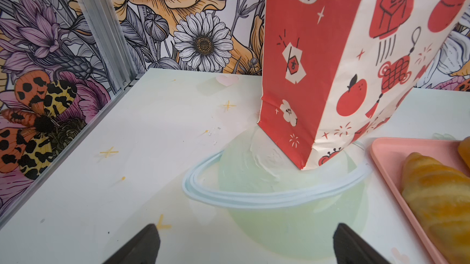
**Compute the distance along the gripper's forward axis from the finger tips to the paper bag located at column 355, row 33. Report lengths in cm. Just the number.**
8.8

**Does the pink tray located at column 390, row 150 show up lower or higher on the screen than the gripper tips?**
higher

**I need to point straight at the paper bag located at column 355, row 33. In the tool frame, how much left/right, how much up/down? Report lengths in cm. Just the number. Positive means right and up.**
(+7.9, +8.9)

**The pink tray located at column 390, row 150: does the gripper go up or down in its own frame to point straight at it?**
down

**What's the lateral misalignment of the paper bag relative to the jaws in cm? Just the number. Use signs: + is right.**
+7.9

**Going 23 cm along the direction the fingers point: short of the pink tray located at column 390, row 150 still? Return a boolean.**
false

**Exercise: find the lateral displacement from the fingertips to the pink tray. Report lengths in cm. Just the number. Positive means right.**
+21.6

